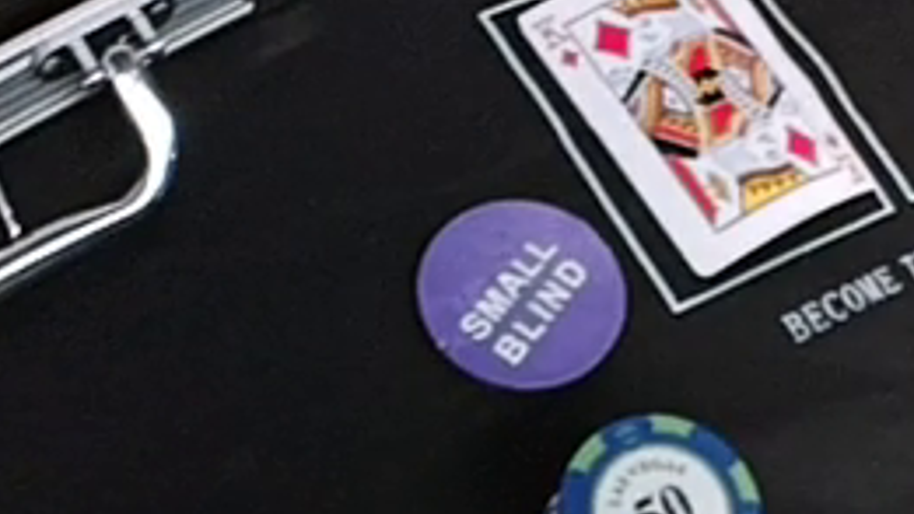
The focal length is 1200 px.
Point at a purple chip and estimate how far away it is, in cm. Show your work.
Location: (520, 284)
Edges: (478, 208), (565, 383)
Apparent span = √((565 - 478)² + (383 - 208)²) = 195 px
Physical span ≈ 4.6 cm
Distance = focal length × physical span / apparent span = 1200 × 4.6 / 195 = 28.3 cm
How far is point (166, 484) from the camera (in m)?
0.241
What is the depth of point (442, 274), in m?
0.265
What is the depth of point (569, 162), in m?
0.285
